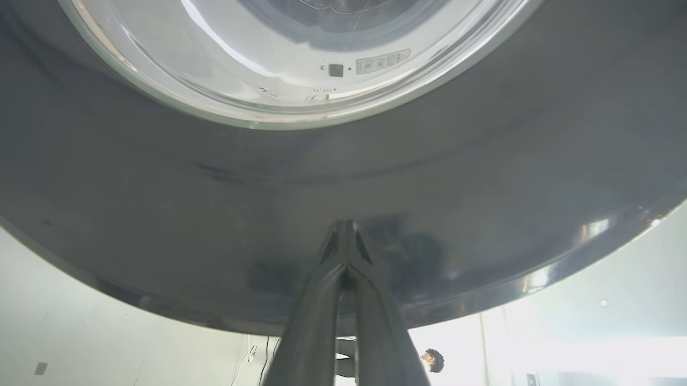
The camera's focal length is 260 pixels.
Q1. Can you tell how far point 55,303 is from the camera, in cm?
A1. 40.8 centimetres

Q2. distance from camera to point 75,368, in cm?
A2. 45.0 centimetres

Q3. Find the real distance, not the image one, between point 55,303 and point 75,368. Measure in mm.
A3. 151 millimetres

